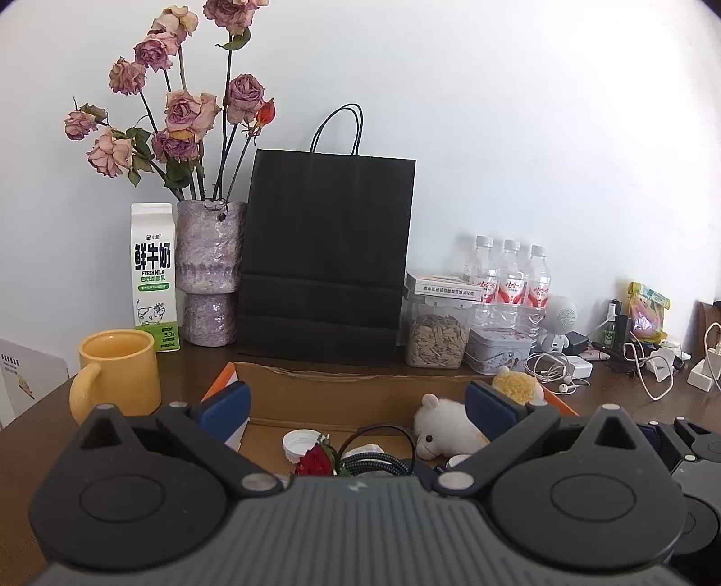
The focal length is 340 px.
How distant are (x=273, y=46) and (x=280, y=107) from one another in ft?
0.482

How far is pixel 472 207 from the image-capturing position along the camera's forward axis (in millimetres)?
602

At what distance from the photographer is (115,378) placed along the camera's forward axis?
266 mm

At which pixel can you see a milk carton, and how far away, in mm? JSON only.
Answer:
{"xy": [152, 280], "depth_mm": 437}

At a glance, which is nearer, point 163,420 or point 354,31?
point 163,420

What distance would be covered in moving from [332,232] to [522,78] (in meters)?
0.545

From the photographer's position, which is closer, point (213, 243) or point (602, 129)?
point (213, 243)

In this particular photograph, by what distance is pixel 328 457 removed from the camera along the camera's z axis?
18.9cm

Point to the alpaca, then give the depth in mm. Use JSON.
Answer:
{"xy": [445, 426], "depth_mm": 291}

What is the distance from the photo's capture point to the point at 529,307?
0.598 metres

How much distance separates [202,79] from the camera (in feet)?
1.680

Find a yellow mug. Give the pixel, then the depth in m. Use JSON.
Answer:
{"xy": [120, 374], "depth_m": 0.269}

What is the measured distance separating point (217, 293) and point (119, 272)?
30.9 cm

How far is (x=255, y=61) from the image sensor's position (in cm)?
51.4

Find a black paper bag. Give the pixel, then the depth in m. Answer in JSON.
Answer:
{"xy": [325, 257], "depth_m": 0.501}

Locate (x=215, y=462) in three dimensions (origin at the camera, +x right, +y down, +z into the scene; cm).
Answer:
(-3.2, 3.6, 6.4)

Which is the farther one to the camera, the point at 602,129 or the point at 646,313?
the point at 646,313

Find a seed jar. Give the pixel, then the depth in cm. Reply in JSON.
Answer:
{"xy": [435, 333], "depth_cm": 52.2}

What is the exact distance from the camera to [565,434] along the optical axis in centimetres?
7.7

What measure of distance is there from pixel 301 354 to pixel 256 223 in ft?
0.704

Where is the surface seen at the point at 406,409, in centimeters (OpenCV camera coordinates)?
(5.0, 11.4, 34.0)

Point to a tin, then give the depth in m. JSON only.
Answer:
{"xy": [498, 352], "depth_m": 0.519}

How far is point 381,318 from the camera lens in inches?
20.37
